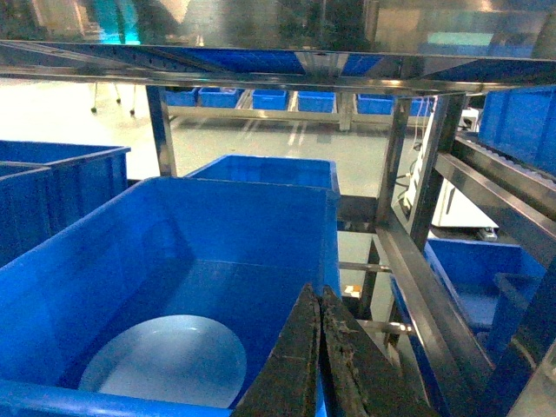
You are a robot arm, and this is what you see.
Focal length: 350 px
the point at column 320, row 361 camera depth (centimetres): 9.0
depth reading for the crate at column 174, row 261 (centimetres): 65.7
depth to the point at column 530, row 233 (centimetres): 49.6
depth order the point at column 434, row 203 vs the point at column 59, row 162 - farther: point at column 434, row 203
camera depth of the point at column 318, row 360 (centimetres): 9.0
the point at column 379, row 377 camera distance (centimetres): 6.7
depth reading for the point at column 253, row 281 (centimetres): 61.2
